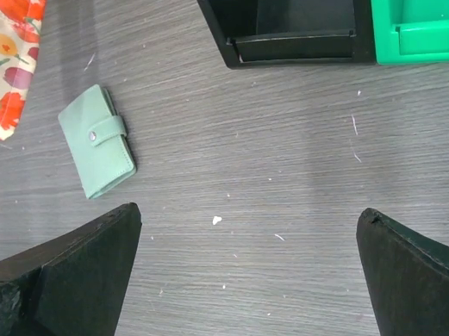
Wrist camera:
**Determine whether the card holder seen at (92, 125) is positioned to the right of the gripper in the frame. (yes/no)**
no

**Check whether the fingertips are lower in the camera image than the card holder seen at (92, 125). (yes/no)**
Yes.

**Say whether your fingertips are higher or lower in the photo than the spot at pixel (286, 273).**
In the photo, the fingertips appear higher than the spot at pixel (286, 273).

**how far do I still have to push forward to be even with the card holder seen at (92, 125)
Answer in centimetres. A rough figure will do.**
21 centimetres from the fingertips.

